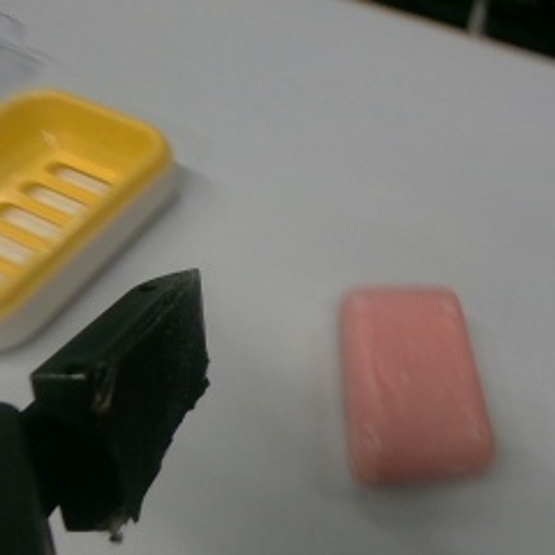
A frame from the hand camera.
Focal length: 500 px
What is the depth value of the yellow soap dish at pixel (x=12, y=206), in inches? Around 9.6 in.
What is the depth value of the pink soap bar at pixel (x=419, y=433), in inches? Around 6.9 in.
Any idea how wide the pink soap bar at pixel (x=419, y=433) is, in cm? Around 5.0 cm.
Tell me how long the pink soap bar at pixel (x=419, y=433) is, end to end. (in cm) Around 7.6 cm.
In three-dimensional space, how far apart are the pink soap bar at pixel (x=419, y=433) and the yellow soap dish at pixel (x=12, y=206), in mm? Around 220 mm.
